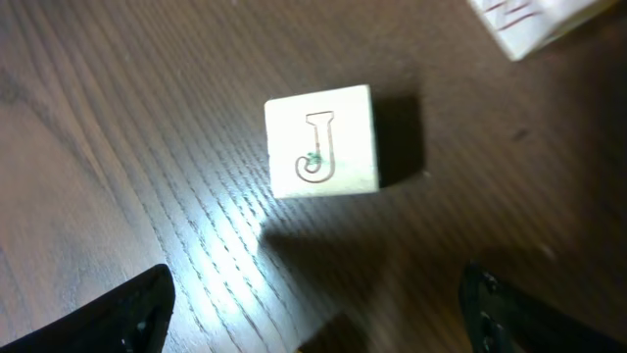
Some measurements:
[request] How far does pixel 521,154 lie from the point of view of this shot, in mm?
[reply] It's 102 mm away.
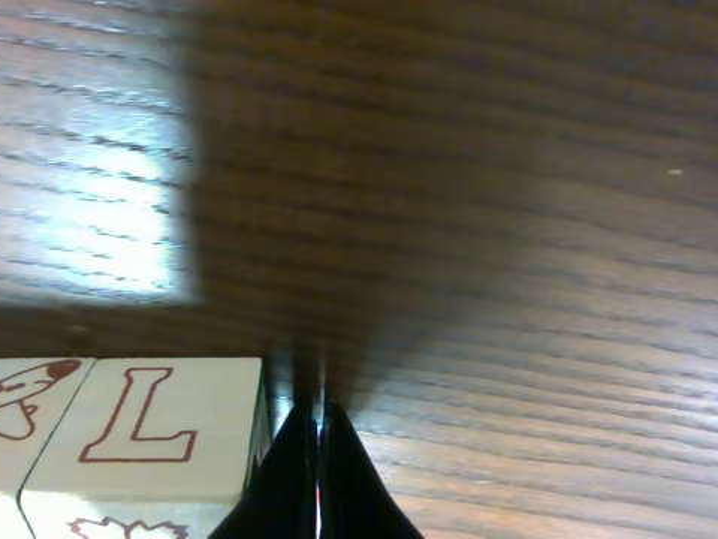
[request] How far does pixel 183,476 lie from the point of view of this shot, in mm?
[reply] It's 65 mm away.
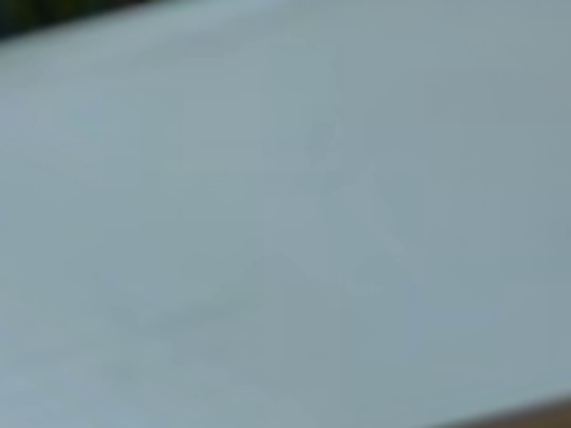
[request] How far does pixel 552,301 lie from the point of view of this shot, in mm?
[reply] It's 613 mm away.
